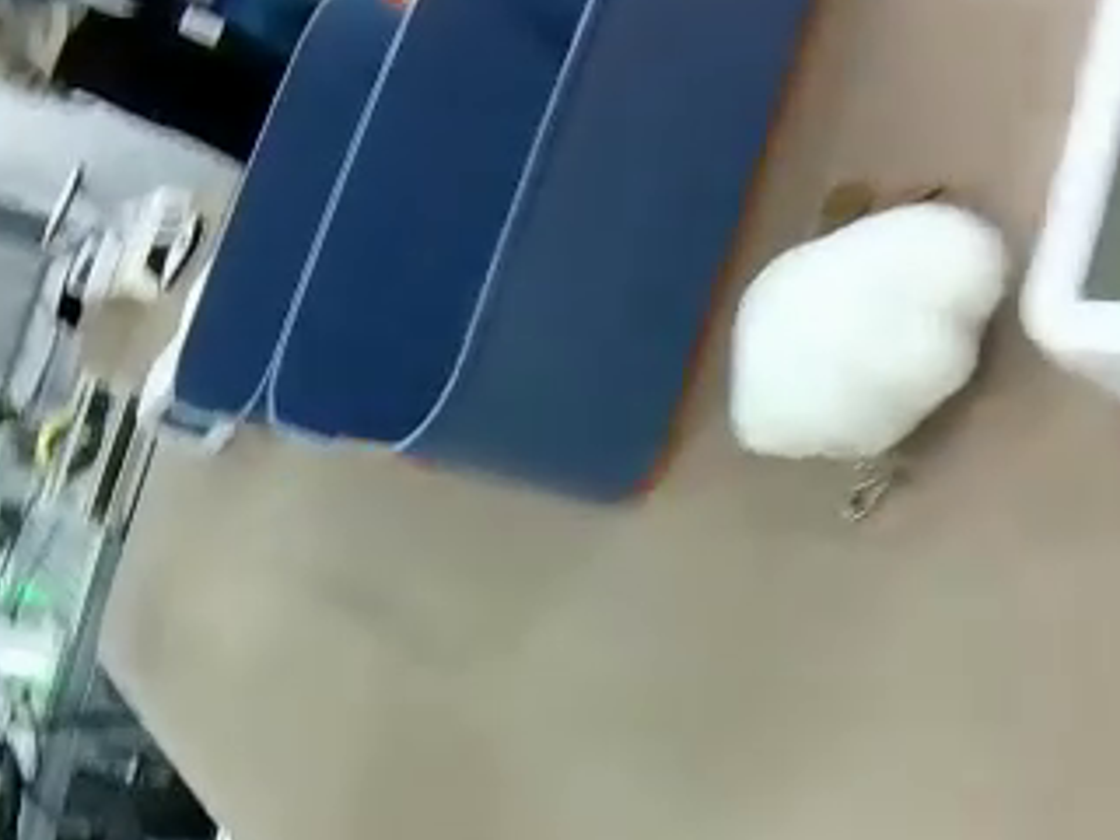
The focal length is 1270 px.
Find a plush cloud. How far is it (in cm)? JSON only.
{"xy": [869, 330], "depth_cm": 34.0}
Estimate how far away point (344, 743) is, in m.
0.641
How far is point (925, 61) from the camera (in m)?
0.406
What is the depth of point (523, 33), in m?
0.600
